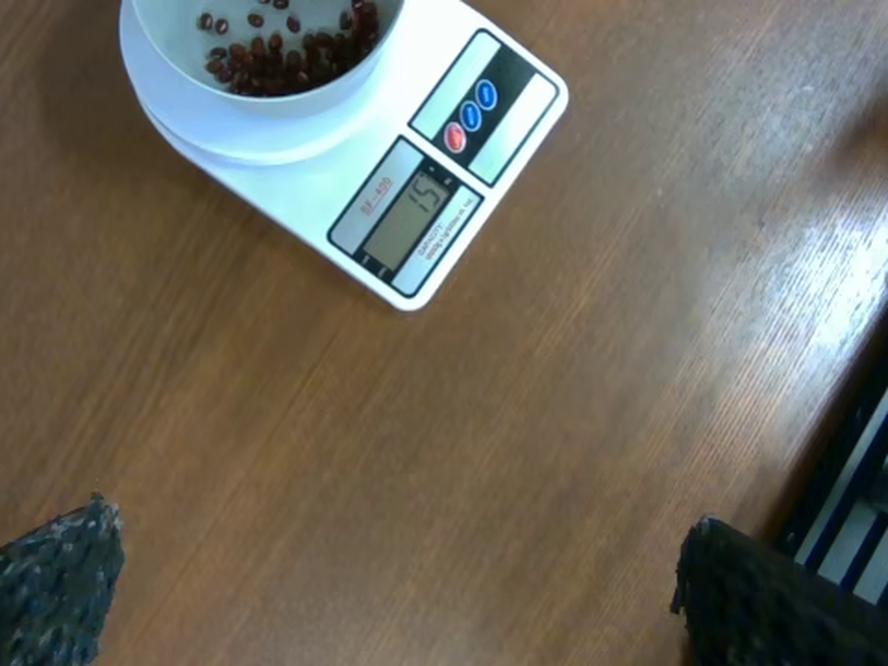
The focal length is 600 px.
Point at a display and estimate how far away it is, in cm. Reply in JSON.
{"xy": [422, 197], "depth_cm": 31.5}
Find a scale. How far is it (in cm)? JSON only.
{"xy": [382, 174], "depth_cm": 31.2}
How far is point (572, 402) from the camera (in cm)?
32.5
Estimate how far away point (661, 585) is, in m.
0.318
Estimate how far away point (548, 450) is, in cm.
32.3
